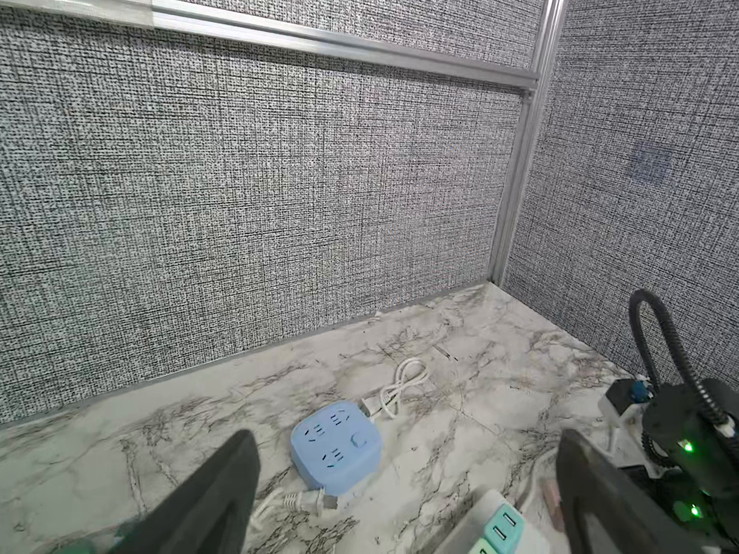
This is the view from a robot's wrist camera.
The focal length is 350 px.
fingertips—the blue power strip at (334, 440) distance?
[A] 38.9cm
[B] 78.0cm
A

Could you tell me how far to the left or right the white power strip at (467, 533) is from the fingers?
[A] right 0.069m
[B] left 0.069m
A

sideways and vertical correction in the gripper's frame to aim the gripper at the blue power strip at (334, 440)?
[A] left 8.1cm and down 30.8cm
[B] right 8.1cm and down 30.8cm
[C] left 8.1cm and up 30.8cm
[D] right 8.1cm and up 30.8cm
A

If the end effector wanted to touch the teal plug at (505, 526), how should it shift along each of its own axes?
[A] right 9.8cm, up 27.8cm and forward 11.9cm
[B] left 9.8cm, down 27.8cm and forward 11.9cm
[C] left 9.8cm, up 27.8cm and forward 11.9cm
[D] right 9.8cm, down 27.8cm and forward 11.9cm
D

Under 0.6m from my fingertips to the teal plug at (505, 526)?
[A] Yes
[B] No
A

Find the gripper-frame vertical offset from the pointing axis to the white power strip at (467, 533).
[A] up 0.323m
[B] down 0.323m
B

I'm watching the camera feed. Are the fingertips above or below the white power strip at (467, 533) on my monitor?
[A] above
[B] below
A

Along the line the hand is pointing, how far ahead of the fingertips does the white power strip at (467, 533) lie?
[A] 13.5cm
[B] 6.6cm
A

